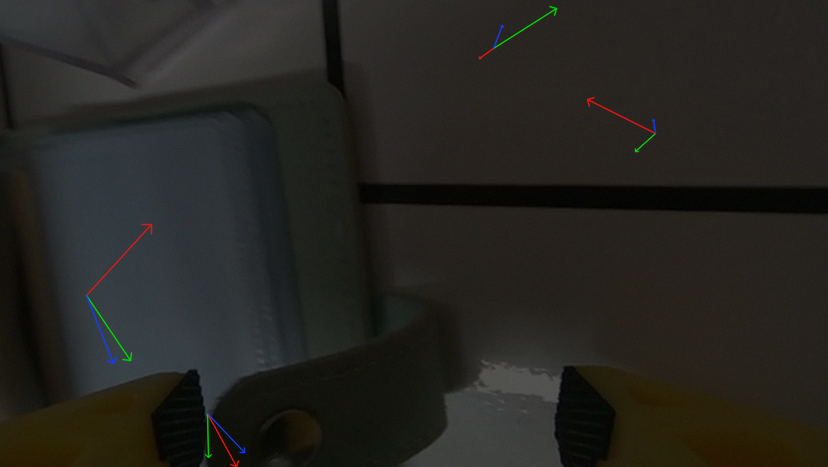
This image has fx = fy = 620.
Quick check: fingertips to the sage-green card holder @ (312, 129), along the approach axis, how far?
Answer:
4.3 cm forward.
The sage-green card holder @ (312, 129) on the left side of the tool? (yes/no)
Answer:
Yes
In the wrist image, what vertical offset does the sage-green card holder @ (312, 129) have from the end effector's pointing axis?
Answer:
Estimate: 2.7 cm up.
